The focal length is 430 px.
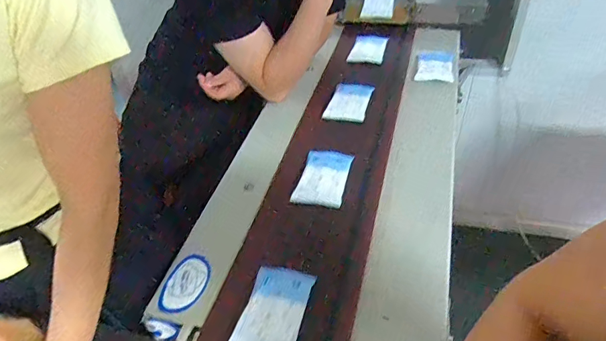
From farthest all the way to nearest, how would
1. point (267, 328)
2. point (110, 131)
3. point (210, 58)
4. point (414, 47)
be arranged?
point (414, 47) > point (210, 58) > point (267, 328) > point (110, 131)

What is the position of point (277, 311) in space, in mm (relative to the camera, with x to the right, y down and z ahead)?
(-35, 191, 588)

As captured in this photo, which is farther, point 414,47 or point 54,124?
point 414,47

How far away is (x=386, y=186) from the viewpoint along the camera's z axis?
0.734 meters

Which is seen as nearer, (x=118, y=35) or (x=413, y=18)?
(x=118, y=35)

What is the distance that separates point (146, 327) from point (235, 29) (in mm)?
593

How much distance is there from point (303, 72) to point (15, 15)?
716 mm

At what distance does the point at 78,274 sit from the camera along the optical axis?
51.3 cm

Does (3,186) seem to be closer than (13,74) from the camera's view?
No

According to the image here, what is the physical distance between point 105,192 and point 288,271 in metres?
0.273

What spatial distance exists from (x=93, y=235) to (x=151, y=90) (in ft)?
1.700

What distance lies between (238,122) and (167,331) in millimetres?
505

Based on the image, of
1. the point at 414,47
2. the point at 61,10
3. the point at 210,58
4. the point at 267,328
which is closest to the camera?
the point at 61,10

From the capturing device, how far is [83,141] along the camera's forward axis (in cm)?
48.7

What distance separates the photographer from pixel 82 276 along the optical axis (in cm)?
51.5

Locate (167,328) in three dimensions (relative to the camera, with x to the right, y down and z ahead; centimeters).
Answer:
(-20.4, 23.7, 64.8)

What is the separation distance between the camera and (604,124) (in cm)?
132.3

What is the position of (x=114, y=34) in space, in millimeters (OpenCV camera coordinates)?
(-196, -141, 448)

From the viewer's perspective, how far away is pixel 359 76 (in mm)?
1137

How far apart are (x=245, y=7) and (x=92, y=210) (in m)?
0.537

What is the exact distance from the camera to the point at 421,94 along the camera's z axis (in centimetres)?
107.6

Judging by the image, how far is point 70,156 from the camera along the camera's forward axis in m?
0.483

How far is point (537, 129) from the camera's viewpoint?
5.006 ft
